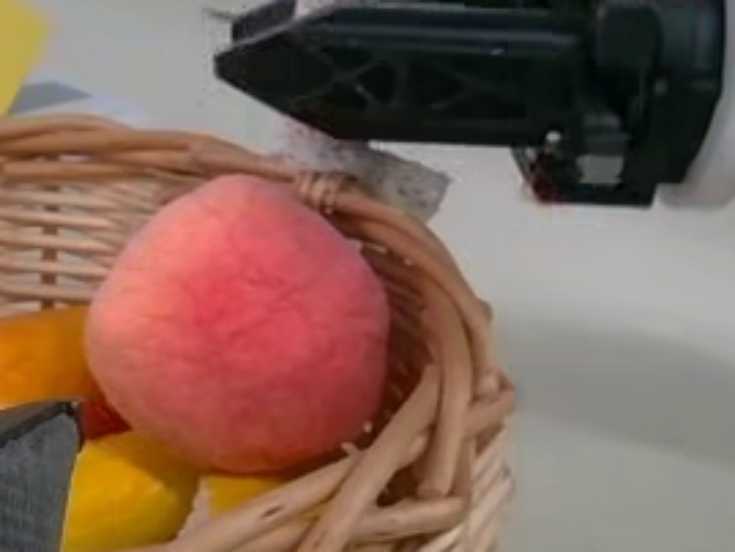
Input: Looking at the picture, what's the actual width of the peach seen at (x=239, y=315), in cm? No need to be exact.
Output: 6cm
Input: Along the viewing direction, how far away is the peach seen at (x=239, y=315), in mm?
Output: 207mm
